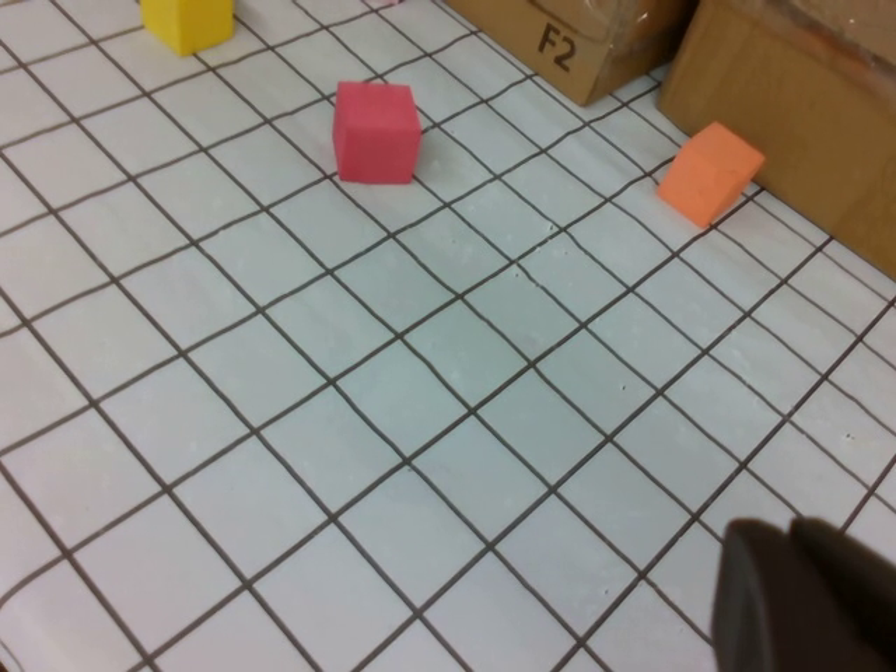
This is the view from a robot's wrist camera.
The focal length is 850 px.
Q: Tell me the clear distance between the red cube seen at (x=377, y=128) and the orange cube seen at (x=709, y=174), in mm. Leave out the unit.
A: 138
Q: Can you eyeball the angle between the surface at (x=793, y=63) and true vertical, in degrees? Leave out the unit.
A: 4
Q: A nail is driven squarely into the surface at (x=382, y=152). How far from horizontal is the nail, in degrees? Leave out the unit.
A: 3
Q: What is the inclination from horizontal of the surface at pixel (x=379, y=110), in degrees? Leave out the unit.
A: 1
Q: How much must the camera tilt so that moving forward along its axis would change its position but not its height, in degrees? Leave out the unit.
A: 52
